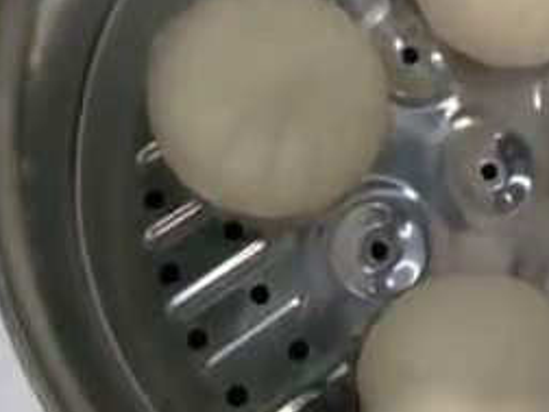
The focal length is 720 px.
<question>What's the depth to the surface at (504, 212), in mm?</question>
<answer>243 millimeters</answer>
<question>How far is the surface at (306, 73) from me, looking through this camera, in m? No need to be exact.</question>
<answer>0.22 meters</answer>
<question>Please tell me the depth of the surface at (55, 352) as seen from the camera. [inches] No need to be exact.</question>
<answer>9 inches</answer>
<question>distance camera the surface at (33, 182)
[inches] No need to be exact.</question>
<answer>9 inches</answer>
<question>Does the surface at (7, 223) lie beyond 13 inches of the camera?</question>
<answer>no</answer>
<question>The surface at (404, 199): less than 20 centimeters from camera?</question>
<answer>no</answer>
